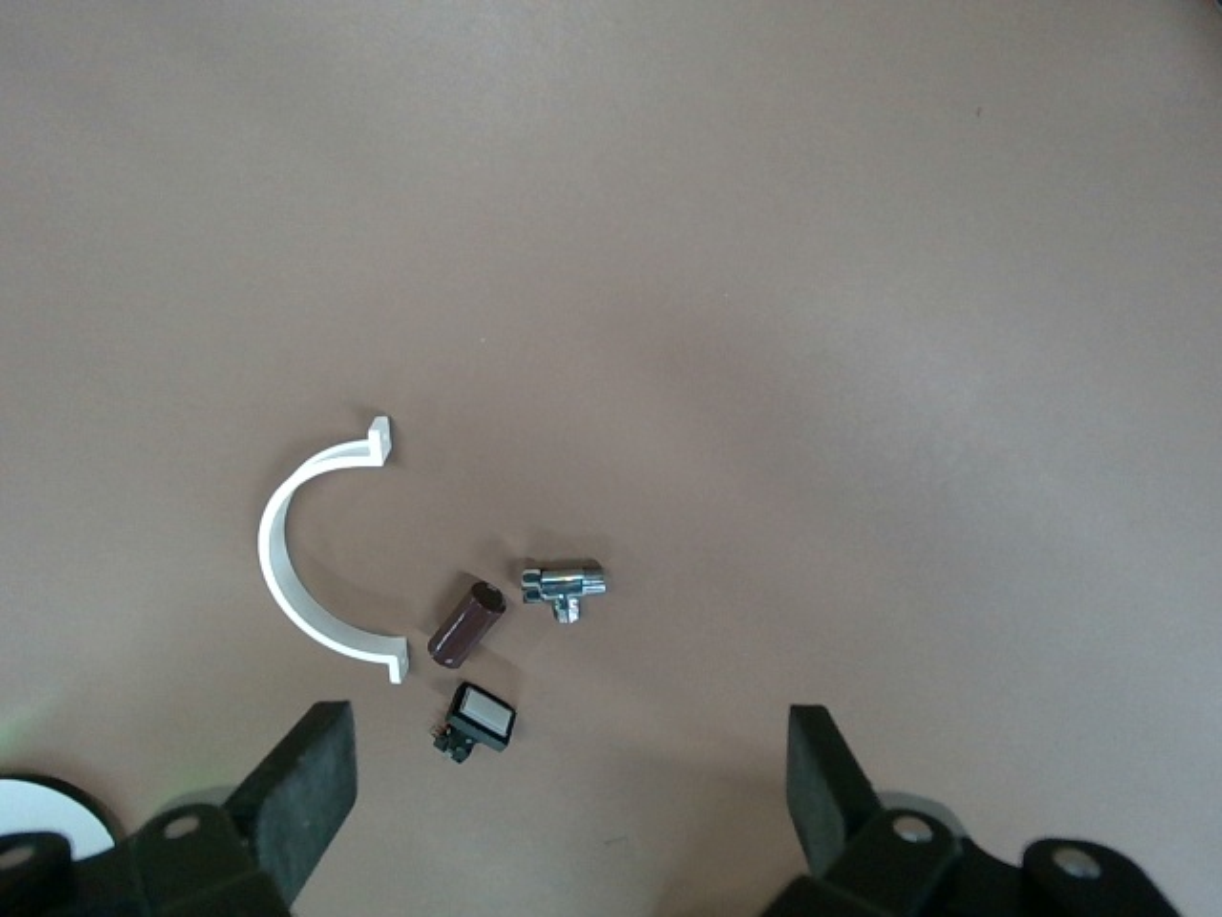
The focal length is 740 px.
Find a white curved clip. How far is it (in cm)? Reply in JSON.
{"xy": [367, 453], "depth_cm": 47.8}
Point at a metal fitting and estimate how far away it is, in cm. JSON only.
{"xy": [562, 587], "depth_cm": 51.5}
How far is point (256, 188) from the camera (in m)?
0.43
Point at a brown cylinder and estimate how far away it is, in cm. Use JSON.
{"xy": [482, 606], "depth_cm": 51.4}
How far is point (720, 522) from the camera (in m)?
0.52
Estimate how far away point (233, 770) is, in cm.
60.0
